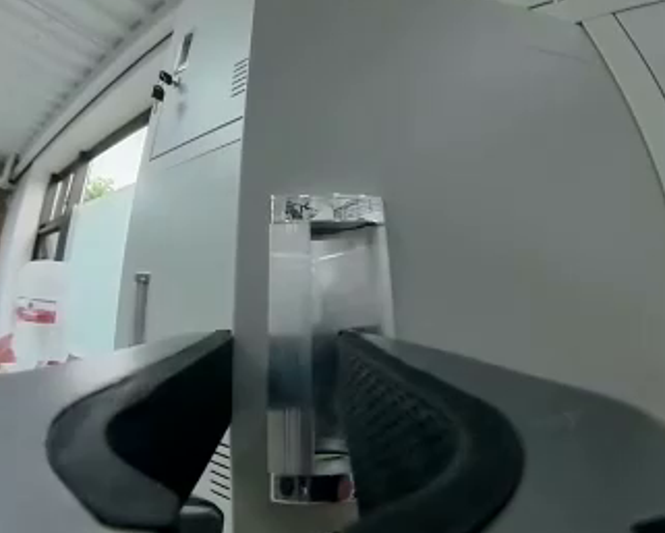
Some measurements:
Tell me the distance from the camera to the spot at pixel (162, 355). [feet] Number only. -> 0.3
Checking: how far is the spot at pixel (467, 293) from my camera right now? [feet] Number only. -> 0.4
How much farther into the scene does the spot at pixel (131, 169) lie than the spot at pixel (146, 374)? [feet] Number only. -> 6.2
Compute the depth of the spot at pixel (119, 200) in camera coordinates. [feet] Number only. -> 6.3
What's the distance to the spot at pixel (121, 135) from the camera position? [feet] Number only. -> 7.0
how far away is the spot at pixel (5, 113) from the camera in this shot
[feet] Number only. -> 6.1
